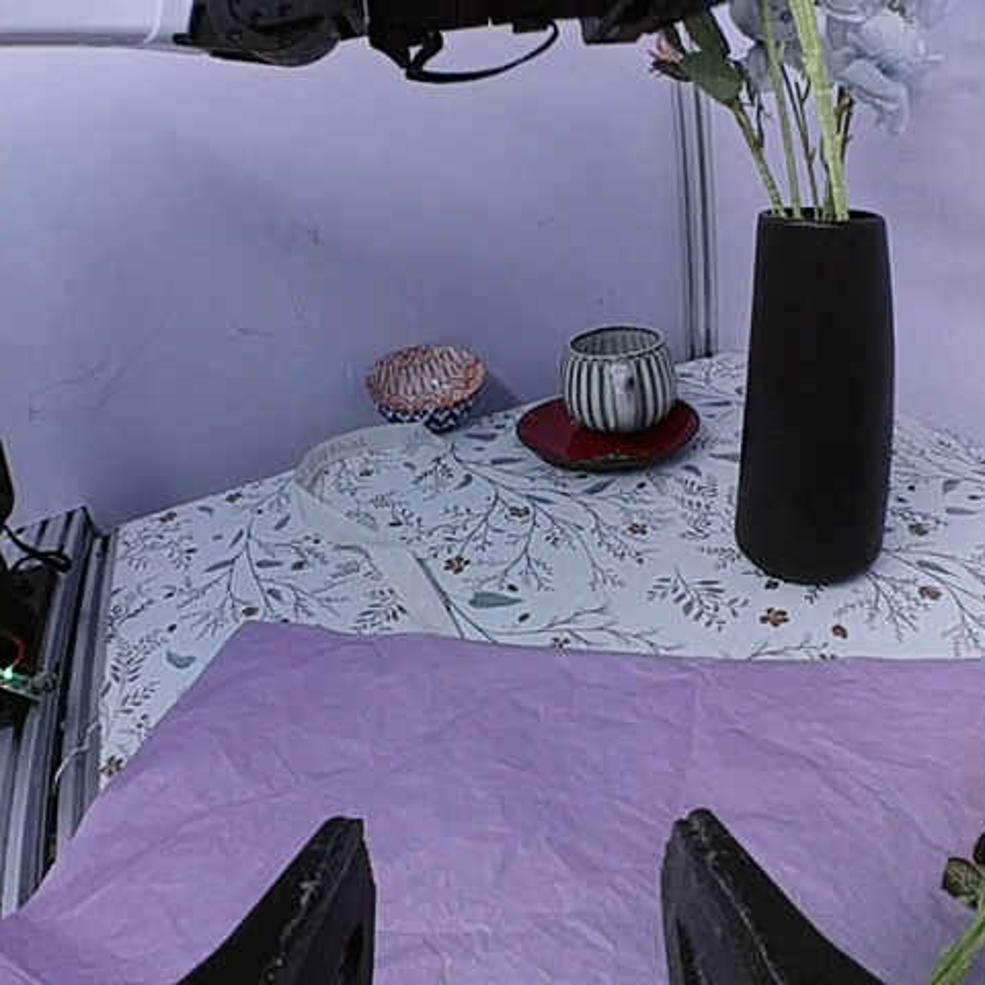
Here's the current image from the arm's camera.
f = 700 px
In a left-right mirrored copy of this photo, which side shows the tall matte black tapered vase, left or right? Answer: left
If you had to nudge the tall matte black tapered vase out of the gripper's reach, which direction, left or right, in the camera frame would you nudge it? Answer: right
